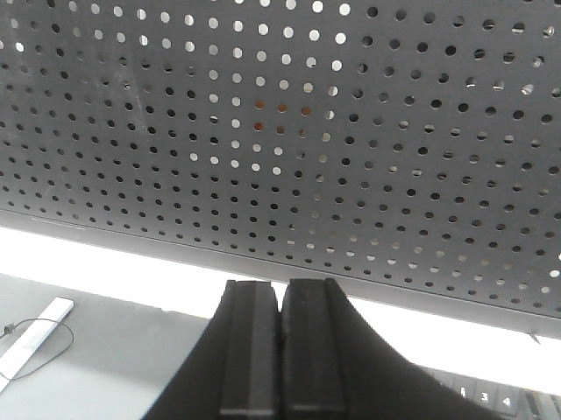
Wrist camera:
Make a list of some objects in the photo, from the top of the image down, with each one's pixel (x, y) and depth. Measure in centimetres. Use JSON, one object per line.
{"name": "perforated gray metal panel", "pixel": [412, 144], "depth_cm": 28.2}
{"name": "white strip", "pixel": [14, 359], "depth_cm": 116.5}

